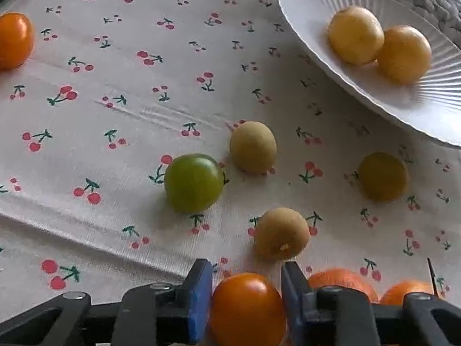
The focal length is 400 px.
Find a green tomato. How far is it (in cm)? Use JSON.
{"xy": [193, 183], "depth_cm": 18.0}
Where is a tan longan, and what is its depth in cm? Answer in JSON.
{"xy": [253, 147], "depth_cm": 20.8}
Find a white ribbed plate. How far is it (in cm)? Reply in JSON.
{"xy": [443, 102], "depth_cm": 30.8}
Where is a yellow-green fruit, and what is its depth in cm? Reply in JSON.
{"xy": [383, 176], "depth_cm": 22.9}
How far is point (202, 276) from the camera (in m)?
0.129
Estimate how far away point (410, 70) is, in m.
0.305
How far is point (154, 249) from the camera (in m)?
0.174
